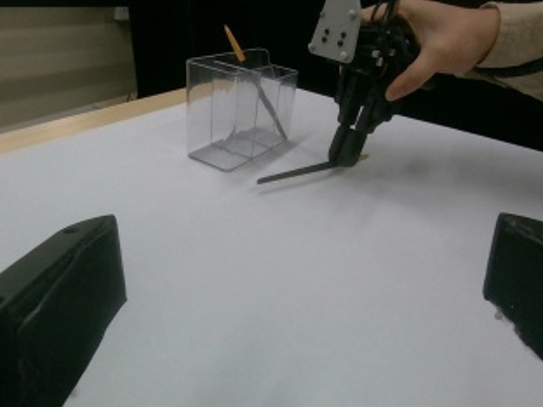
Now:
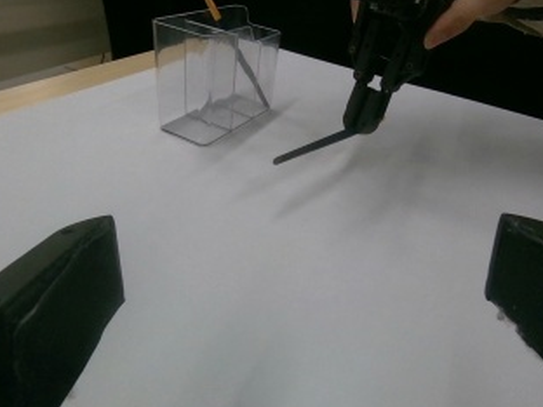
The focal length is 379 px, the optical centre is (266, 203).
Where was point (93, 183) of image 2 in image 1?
[128, 201]
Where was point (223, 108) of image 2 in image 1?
[245, 139]
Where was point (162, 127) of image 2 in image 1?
[190, 155]
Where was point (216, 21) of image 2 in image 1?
[241, 62]
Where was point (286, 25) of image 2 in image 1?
[302, 64]
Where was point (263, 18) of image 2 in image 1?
[282, 59]
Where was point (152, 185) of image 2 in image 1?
[181, 204]
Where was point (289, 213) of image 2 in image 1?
[305, 230]
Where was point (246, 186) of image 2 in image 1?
[265, 207]
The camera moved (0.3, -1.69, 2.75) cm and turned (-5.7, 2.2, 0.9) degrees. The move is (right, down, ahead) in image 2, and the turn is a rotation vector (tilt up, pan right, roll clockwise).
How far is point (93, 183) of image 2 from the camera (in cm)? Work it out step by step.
Match in image 1: (128, 201)
Lens distortion: small
Corrected for the turn = (128, 201) rotated by (5.7, -2.2, -0.9) degrees = (110, 165)
Shift in y = 165 - 183 = -18 px
Pixels from centre = 165 - 203 = -38 px
Depth = (focal length × move down - pixels from centre × move ahead) / shift = (379 × (-1.69) - (-38) × 2.75) / (-18) = (-640.51 - (-104.5)) / (-18) = -536.01 / (-18) = 29.8 cm
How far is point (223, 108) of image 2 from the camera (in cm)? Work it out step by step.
Match in image 1: (245, 139)
Lens distortion: small
Corrected for the turn = (245, 139) rotated by (5.7, -2.2, -0.9) degrees = (228, 100)
Shift in y = 100 - 108 = -8 px, too small to triangulate
Depth ≈ 35.3 cm
